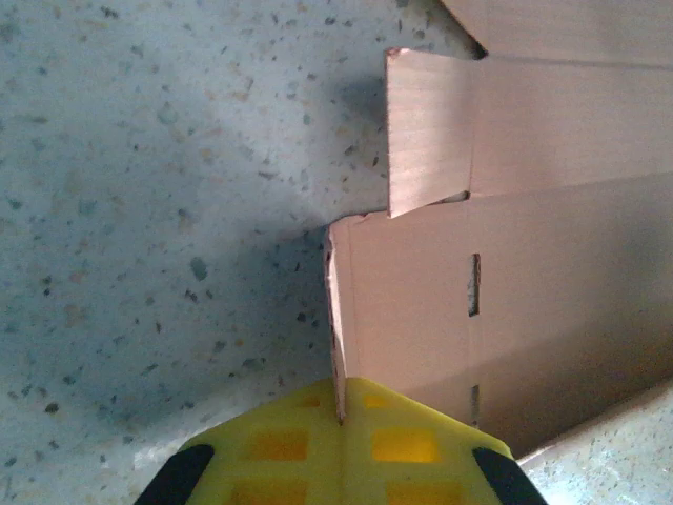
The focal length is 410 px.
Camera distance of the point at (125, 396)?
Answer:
About 3.6 inches
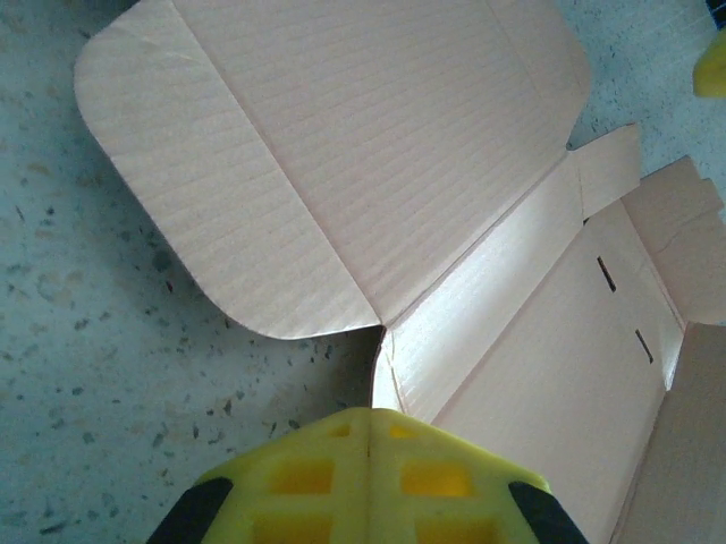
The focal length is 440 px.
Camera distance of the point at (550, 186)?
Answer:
About 7.3 inches
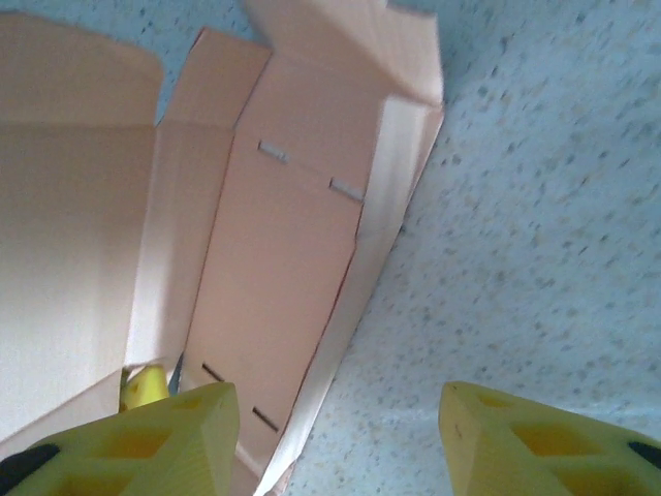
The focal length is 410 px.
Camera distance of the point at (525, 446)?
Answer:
About 2.5 inches
